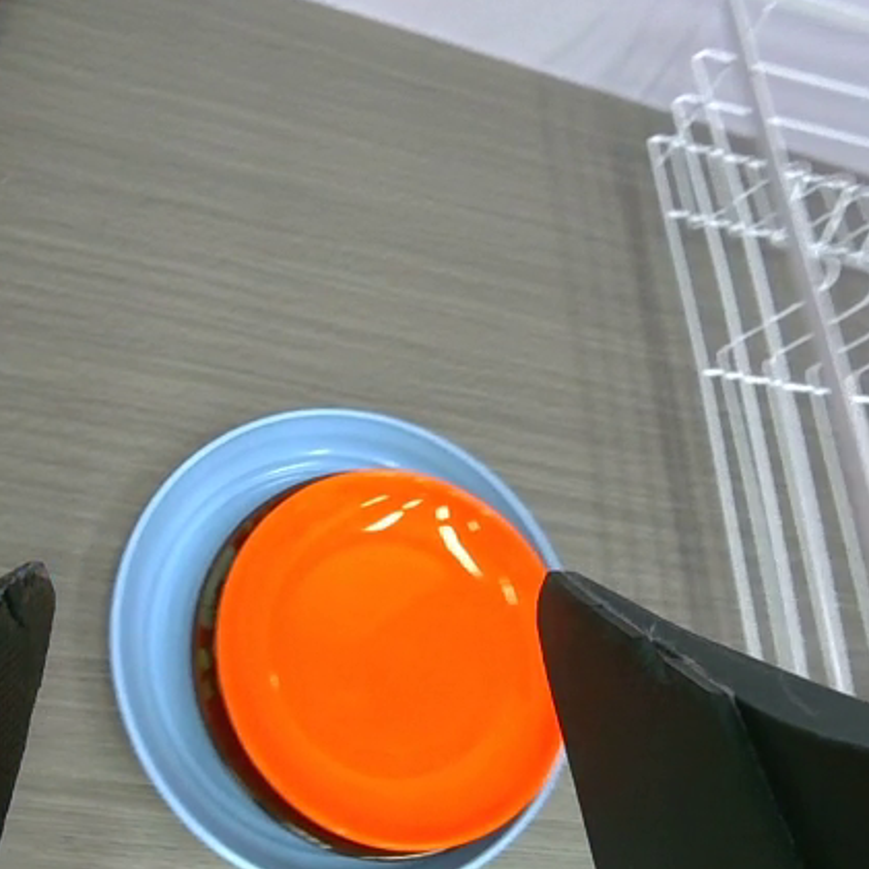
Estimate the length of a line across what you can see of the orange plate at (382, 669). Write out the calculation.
Actual span ≈ 14.7 cm
Opposite edges: (366, 471), (403, 851)
Span in pixels = sqrt((403 - 366)^2 + (851 - 471)^2) = 382 px
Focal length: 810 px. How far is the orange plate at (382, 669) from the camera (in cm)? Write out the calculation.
Depth = focal length * actual span / span in pixels = 810 * 14.7 / 382 = 31.2 cm
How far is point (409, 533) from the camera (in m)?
0.348
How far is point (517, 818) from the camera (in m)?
0.316
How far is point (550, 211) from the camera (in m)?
0.484
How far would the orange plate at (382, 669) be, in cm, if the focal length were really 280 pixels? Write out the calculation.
Depth = focal length * actual span / span in pixels = 280 * 14.7 / 382 = 10.8 cm
